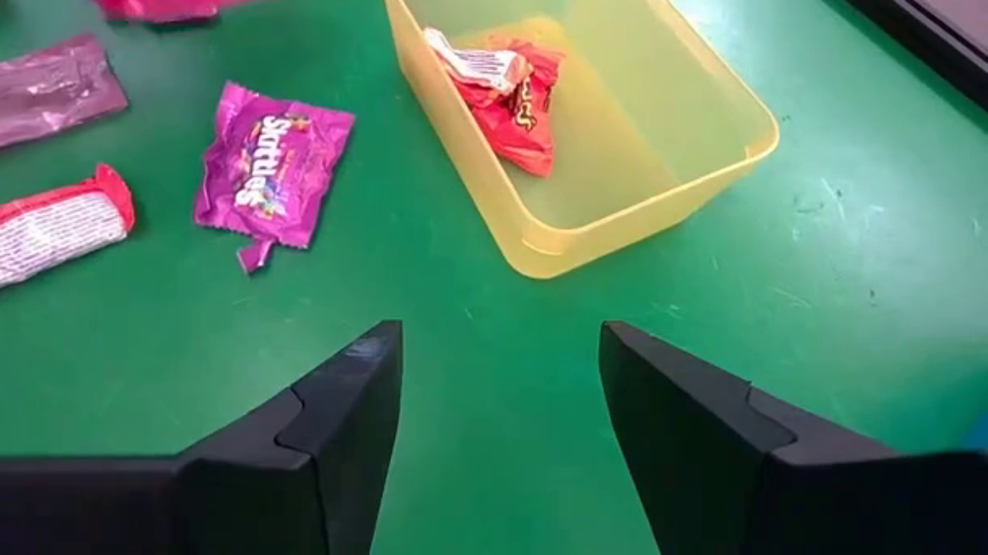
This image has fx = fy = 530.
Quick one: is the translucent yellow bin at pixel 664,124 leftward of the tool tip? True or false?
false
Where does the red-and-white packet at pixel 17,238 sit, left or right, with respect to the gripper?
left
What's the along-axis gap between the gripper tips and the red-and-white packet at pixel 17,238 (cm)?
12.6 centimetres
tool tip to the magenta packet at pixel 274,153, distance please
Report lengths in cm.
20.4 centimetres
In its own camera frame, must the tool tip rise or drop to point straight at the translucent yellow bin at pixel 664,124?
up
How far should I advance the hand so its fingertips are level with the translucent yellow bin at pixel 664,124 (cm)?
19.7 centimetres
